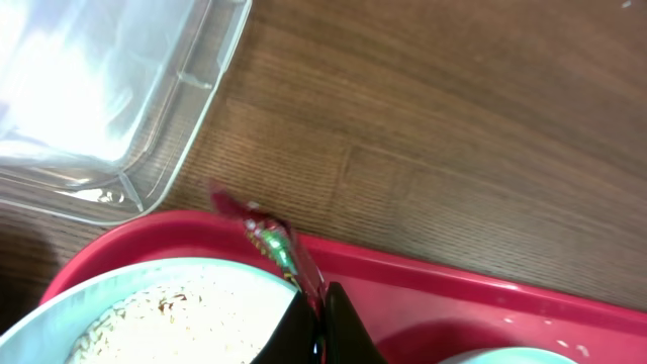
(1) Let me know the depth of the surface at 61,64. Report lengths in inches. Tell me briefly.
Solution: From the viewpoint of this photo, the surface at 61,64 is 5.2 inches away.
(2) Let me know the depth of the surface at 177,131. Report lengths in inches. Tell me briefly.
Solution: From the viewpoint of this photo, the surface at 177,131 is 5.6 inches away.
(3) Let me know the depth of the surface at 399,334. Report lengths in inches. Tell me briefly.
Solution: From the viewpoint of this photo, the surface at 399,334 is 6.5 inches away.
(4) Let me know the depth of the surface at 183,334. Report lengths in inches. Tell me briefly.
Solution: From the viewpoint of this photo, the surface at 183,334 is 5.0 inches away.
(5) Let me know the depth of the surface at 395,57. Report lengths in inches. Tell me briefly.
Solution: From the viewpoint of this photo, the surface at 395,57 is 7.1 inches away.
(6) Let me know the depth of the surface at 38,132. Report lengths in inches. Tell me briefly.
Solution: From the viewpoint of this photo, the surface at 38,132 is 5.0 inches away.
